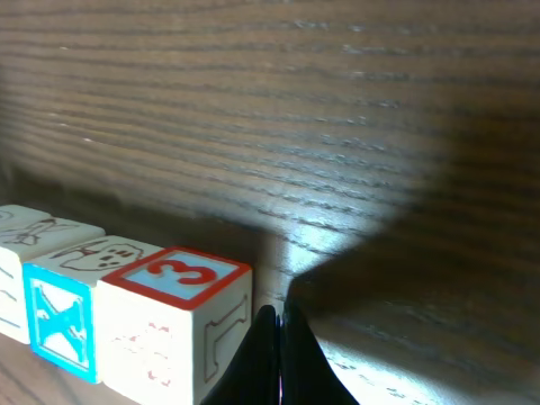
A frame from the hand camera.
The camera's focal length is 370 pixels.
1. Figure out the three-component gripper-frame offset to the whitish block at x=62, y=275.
Left: 0.055 m; up: 0.013 m; forward: 0.007 m.
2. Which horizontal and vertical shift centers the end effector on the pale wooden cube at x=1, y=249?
Left: 0.081 m; up: 0.013 m.
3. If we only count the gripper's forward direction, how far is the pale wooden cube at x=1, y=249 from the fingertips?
About 0.020 m.
